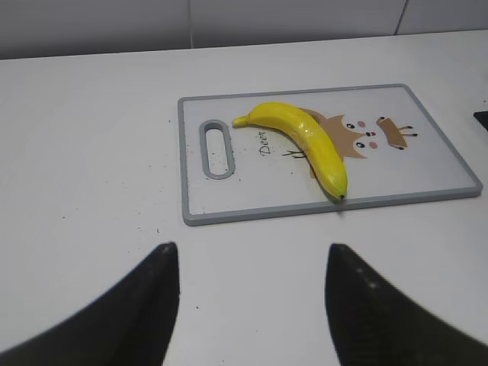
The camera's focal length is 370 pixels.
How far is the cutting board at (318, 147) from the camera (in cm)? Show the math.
Physical size ≈ 35.3 cm
Endpoints: (181, 162), (444, 135)
Apparent size = √((444 − 181)² + (162 − 135)²) = 264 px
Depth = focal length × physical size ÷ apparent size = 370 × 35.3 ÷ 264 = 49.5 cm
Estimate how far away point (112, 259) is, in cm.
37.3
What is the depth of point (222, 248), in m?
0.387
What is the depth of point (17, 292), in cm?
34.8
